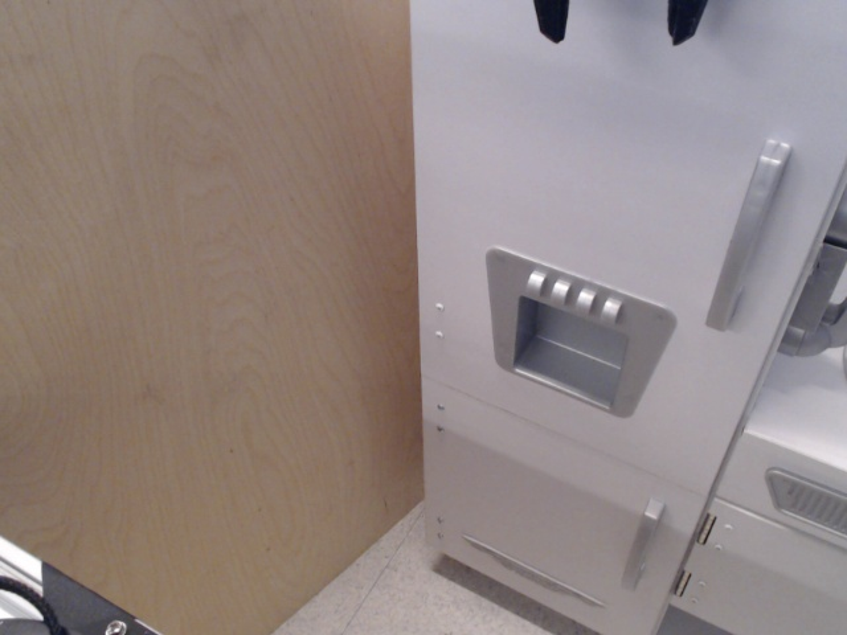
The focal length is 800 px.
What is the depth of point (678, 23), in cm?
35.9
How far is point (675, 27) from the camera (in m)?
0.361
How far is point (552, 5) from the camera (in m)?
0.363
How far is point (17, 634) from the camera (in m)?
0.257
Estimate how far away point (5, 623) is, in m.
0.259
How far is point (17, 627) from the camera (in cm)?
25.8
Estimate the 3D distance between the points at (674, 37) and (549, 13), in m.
0.057
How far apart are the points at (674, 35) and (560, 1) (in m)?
0.054
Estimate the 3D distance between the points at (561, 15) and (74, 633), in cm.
31.5
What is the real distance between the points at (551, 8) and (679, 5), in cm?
5.6
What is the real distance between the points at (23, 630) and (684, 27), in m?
0.352
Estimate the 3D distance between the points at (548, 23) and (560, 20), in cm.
0.6
